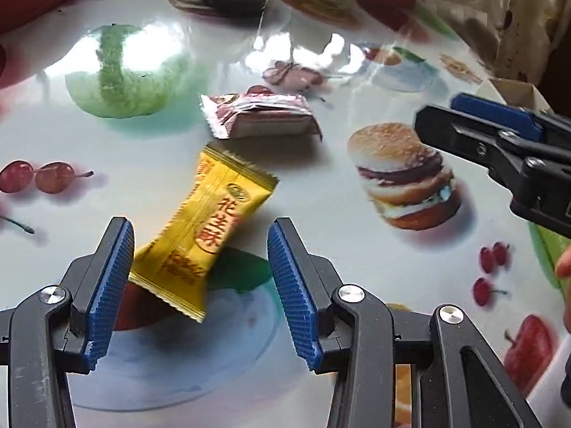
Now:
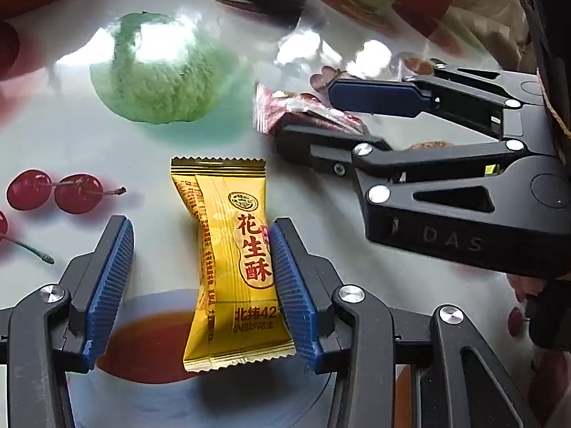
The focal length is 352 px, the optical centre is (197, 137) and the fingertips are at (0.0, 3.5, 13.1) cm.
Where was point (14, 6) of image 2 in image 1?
[0, 25]
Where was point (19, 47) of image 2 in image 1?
[6, 61]
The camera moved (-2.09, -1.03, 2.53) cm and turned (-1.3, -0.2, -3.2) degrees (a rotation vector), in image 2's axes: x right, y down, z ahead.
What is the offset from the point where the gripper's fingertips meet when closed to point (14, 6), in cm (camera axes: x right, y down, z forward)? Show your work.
In image 1: (0, 25)
Lens distortion: too large to triangulate
Depth by eye: about 18.5 cm
Right of the camera: about -11.3 cm
Down from the camera: about -8.1 cm
Offset = (right, down, depth) - fingertips = (-11.3, -8.1, 18.5) - (0.0, 3.5, 13.1) = (-11.3, -11.6, 5.4) cm
Between the fingers? no
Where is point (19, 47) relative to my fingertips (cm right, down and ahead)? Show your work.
In image 1: (6, 61)
Lens distortion: too large to triangulate
Depth by eye: about 17.4 cm
Right of the camera: about -9.9 cm
Down from the camera: about -5.0 cm
Offset = (right, down, depth) - fingertips = (-9.9, -5.0, 17.4) - (0.0, 3.5, 13.1) = (-9.9, -8.5, 4.3) cm
Between the fingers? no
